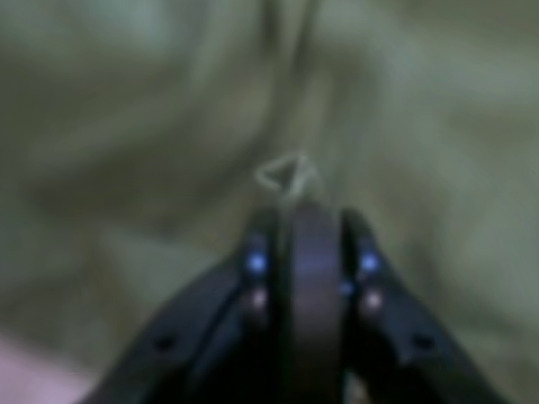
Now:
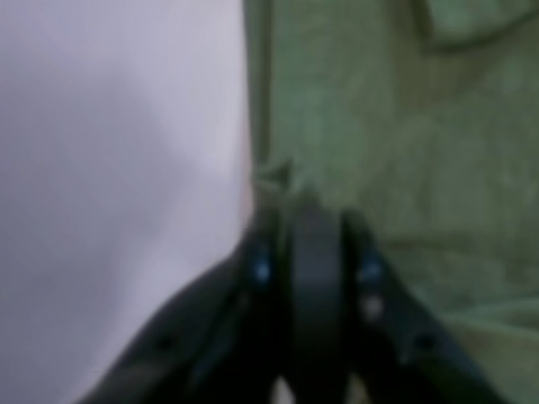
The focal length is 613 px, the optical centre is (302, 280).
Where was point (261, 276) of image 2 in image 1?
on the gripper
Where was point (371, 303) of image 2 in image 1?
on the gripper
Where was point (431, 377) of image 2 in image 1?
on the gripper
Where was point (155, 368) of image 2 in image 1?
on the gripper
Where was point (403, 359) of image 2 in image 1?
on the gripper
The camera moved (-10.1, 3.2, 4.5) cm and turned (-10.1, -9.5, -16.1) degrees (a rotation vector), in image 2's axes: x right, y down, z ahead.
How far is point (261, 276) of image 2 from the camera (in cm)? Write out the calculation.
In image 1: it moves with the camera, so can't triangulate
Depth by eye ≈ 9.9 cm
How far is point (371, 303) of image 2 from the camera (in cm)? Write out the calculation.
In image 1: it moves with the camera, so can't triangulate
Depth by eye ≈ 9.3 cm
